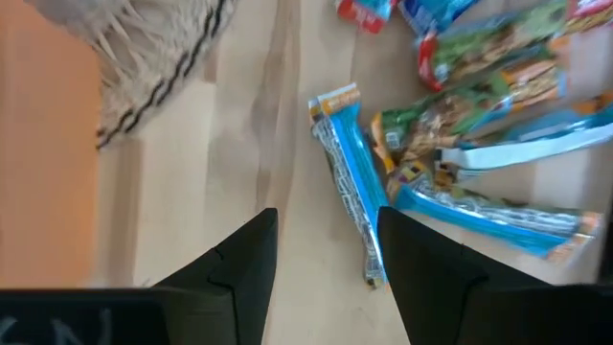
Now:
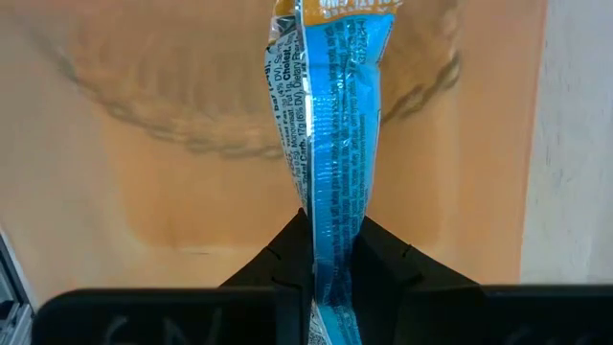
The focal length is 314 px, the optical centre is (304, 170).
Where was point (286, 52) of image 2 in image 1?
moved
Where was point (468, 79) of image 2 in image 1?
[109, 147]
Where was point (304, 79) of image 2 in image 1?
moved
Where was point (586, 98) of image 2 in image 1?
[185, 181]
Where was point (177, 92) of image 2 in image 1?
out of view
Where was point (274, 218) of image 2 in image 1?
out of view
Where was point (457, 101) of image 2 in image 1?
[100, 162]
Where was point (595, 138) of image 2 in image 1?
[190, 212]
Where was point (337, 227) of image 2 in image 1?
moved
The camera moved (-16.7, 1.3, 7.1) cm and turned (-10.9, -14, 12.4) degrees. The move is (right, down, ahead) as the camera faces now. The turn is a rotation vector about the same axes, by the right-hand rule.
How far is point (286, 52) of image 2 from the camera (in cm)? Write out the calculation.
Match in image 1: it moved, so can't triangulate
Estimated depth ~ 8.1 cm
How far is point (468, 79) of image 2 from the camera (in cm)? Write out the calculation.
Match in image 1: (109, 147)
Lens distortion: small
With the camera's turn undone = (109, 147) rotated by (10.9, 14, -12.4) degrees = (194, 123)
Shift in x = 194 - 468 = -274 px
Pixels from centre = 194 - 304 = -110 px
Depth = (focal length * move right - pixels from centre * move ahead) / shift = (314 * (-16.7) - (-110) * 7.1) / (-274) = (-5243.8 - (-781)) / (-274) = -4462.8 / (-274) = 16.3 cm
